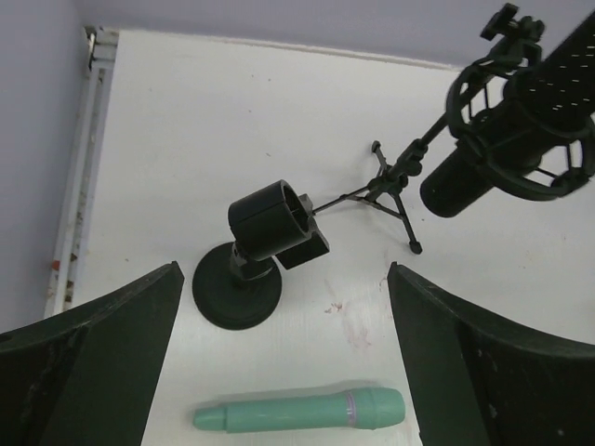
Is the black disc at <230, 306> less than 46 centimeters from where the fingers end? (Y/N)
Y
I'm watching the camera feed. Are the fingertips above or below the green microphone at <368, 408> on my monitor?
above
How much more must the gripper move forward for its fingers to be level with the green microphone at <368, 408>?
2.3 centimeters
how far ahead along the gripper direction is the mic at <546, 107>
8.9 centimeters
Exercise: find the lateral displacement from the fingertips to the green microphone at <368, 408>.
right 8.3 centimeters
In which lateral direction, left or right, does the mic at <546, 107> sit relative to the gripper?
right
